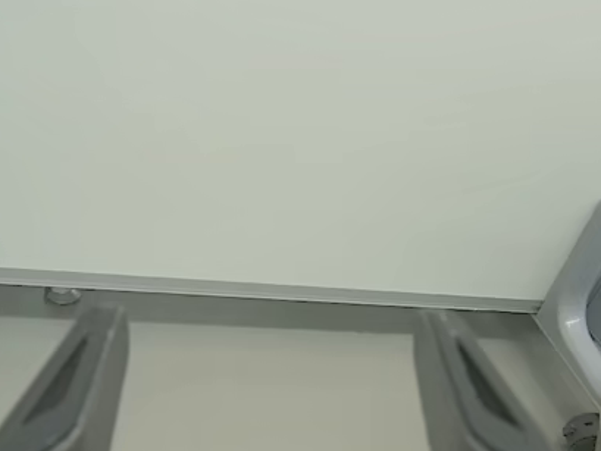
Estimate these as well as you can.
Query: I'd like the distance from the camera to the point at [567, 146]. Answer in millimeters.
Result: About 818 millimeters.
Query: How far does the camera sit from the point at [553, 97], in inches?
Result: About 30.8 inches.
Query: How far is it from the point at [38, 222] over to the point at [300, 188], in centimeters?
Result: About 27.4 centimeters.
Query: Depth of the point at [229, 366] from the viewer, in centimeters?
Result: About 83.1 centimeters.
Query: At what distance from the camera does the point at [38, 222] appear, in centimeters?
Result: About 73.5 centimeters.
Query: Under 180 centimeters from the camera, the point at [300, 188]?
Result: Yes.
